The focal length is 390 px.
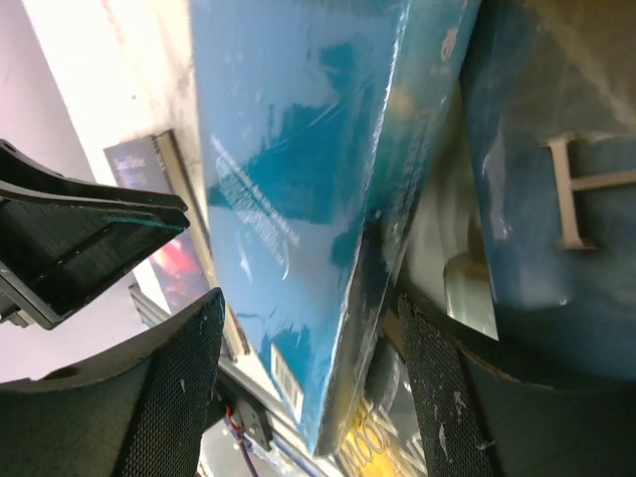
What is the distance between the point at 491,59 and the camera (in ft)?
0.299

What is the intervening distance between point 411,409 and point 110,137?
1.404 ft

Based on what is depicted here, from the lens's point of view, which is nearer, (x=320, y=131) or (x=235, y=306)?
(x=320, y=131)

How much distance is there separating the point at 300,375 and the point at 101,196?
0.176 m

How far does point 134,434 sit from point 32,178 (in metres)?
0.233

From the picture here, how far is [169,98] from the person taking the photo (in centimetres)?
29.4

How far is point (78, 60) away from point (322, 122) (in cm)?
42.1

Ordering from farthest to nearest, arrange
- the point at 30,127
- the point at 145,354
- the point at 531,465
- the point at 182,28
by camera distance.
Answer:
the point at 30,127, the point at 182,28, the point at 145,354, the point at 531,465

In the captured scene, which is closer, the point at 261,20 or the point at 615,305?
the point at 615,305

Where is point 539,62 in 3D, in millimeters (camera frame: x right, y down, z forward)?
(48, -38, 84)

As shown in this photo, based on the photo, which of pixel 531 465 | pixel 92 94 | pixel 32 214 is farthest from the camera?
pixel 92 94

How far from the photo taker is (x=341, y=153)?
0.109 metres

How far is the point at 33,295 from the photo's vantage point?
18.4 centimetres

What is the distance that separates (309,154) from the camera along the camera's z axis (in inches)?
4.89

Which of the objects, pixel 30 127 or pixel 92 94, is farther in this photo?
pixel 30 127

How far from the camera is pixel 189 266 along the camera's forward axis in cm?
35.6

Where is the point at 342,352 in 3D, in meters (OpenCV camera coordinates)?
(0.009, 0.043, 0.148)

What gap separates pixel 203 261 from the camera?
1.109ft

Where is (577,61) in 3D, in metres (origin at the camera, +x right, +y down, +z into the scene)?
(0.052, -0.036, 0.078)

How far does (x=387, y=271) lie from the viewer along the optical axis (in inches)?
4.90

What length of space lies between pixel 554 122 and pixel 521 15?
0.024 m

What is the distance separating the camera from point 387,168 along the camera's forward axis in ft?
0.331

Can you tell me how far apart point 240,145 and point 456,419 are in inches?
5.24
